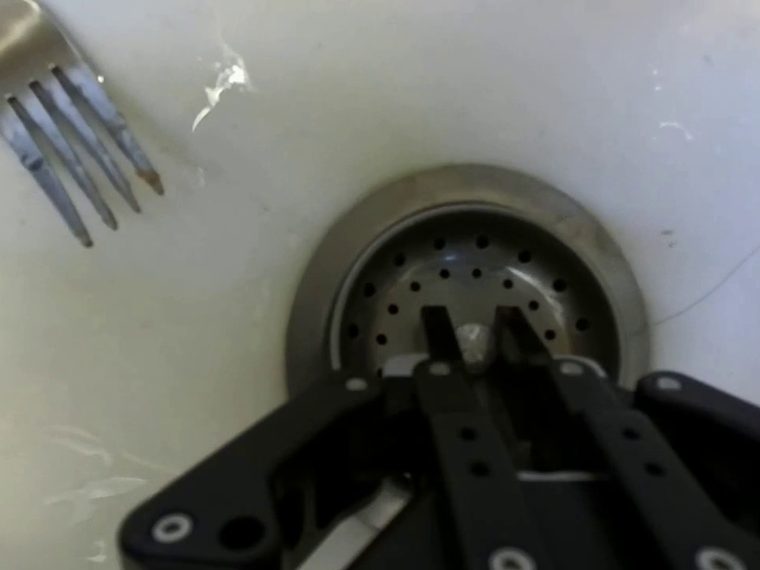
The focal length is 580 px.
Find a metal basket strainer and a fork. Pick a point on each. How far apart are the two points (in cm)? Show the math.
Metal basket strainer: pixel (457, 294), depth ≈ 17.1 cm
Fork: pixel (23, 67), depth ≈ 14.3 cm
Offset across the image ≈ 12.5 cm
Depth offset = 17.1 − 14.3 = 2.8 cm
Total distance = √(offset across the image² + depth offset²) = √(12.5² + 2.8²) = 12.8 cm
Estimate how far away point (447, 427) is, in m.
0.099
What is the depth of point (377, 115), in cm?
16.2
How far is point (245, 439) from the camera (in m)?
0.102
